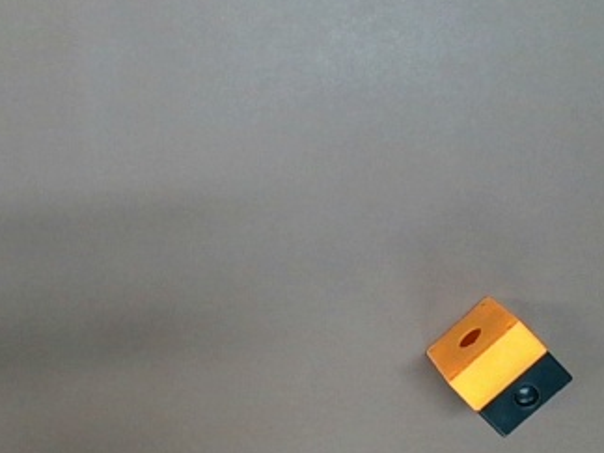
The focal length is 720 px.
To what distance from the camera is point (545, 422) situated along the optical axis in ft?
2.13

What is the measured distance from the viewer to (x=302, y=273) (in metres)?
0.61

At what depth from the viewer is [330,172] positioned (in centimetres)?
59.4

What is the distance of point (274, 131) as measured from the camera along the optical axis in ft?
1.92

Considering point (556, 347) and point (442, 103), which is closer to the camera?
point (442, 103)

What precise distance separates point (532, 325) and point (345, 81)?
0.857 feet

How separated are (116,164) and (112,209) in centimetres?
3.7

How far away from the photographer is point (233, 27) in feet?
1.86

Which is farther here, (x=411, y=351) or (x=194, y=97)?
(x=411, y=351)

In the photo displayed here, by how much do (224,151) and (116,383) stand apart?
0.726ft

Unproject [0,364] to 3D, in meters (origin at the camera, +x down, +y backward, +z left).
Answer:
(0.120, -0.600, 0.262)

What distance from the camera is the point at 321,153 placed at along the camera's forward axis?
59.0 cm

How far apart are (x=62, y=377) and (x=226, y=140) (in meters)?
0.25

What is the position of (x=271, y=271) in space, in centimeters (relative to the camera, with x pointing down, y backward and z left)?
(3.8, -60.5, 2.7)

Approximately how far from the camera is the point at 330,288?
0.61 metres

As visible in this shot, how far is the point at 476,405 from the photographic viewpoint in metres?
0.56

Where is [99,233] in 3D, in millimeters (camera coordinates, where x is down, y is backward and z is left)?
(6, -587, 168)

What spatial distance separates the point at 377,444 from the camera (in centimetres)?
64.2

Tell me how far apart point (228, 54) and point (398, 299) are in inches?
9.64

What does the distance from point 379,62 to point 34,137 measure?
0.925ft

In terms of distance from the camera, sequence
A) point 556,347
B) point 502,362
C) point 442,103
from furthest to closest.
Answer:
point 556,347 > point 442,103 > point 502,362

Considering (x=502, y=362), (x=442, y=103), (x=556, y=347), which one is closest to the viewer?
(x=502, y=362)
